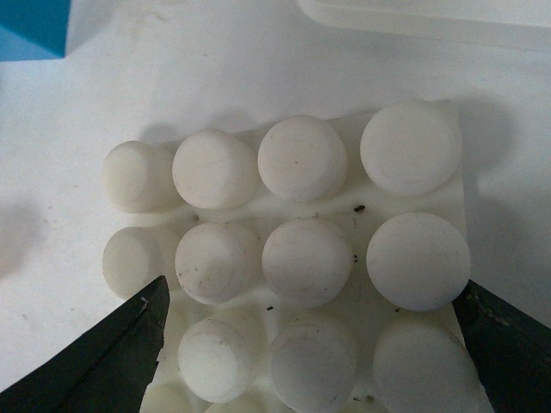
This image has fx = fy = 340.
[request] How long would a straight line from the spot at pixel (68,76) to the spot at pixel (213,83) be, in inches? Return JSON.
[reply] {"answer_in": 3.3}
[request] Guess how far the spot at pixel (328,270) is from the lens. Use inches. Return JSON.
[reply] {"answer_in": 3.6}
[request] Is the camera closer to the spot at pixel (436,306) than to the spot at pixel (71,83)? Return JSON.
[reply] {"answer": true}
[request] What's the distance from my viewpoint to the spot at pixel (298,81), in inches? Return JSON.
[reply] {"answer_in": 4.6}
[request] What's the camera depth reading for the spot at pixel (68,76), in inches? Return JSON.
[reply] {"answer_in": 6.4}
